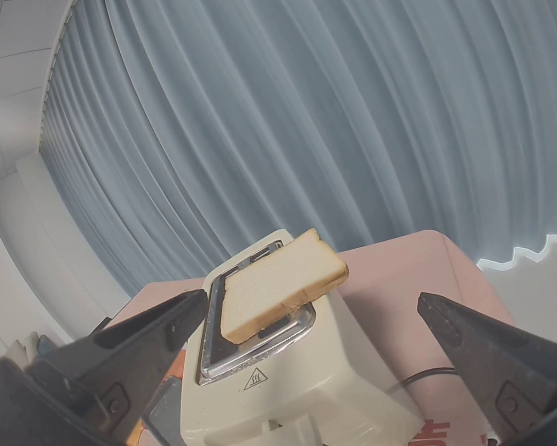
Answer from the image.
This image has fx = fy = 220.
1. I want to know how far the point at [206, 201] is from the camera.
The camera sees the point at [206, 201] at a depth of 124.3 cm.
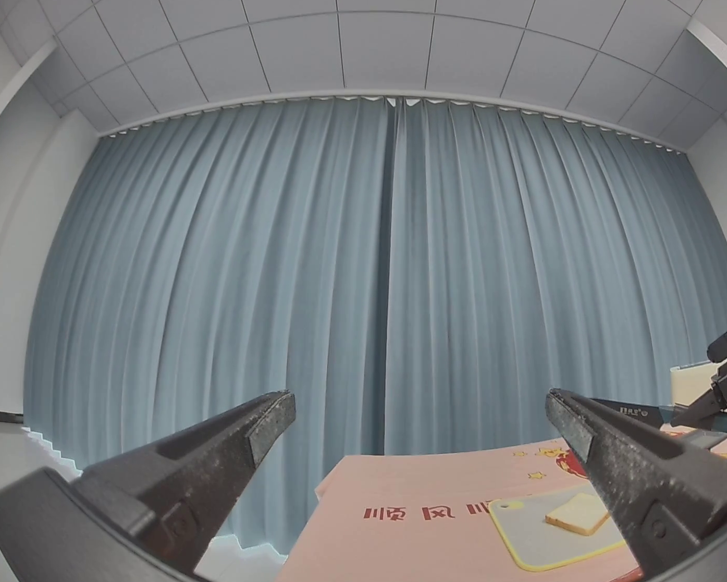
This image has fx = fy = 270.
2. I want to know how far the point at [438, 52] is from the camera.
The camera sees the point at [438, 52] at a depth of 135.2 cm.
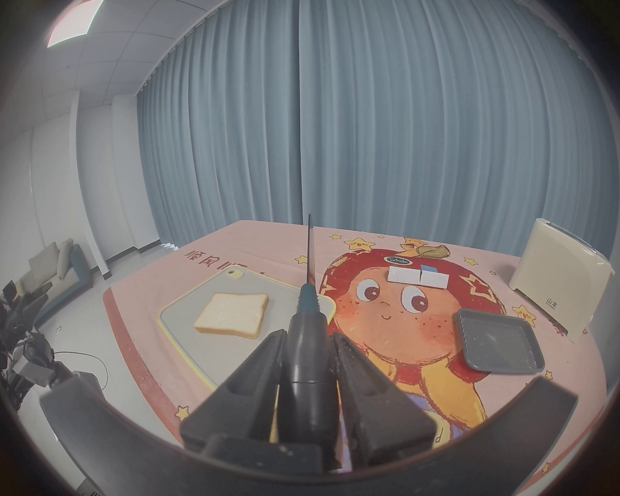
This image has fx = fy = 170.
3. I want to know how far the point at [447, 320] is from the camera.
The camera sees the point at [447, 320] at a depth of 19.5 cm.
